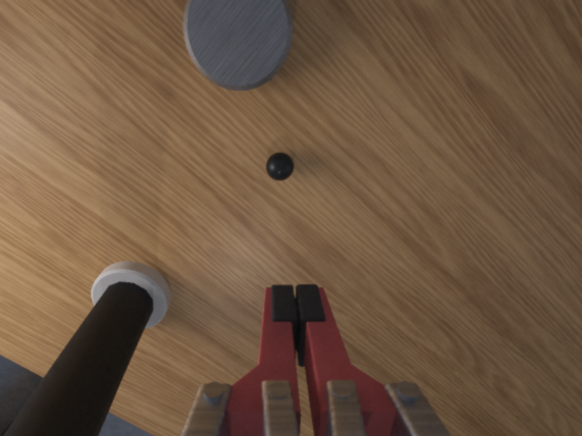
how much to move the arm left or right and up or down so it lines up with the can
[a] right by 3.1 centimetres and up by 9.4 centimetres
[b] left by 3.1 centimetres and up by 9.4 centimetres
[c] right by 3.1 centimetres and down by 9.4 centimetres
[d] left by 3.1 centimetres and down by 9.4 centimetres
Answer: b
The ball closer than 10 centimetres to the fingertips?
[a] No
[b] Yes
Answer: a
gripper axis vs pixel <206, 89>: inside 4 centimetres?
[a] No
[b] Yes
Answer: a
In this image, how far are the gripper's fingertips from pixel <73, 78>?
[a] 7.4 centimetres
[b] 31.7 centimetres
[c] 15.3 centimetres
Answer: b
Is pixel <171, 379> at a distance of less than 20 centimetres from the tips of the gripper fingers?
[a] No
[b] Yes
Answer: a
